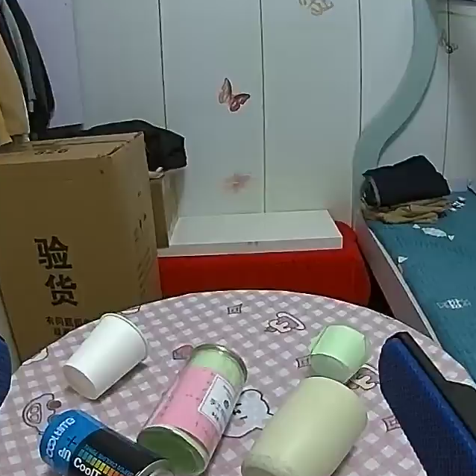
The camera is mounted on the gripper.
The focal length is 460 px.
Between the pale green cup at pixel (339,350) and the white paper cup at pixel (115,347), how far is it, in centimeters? Around 24.7 centimeters
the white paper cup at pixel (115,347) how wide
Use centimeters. Around 5.9 centimeters
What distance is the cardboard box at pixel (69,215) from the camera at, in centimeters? Around 121.0 centimeters
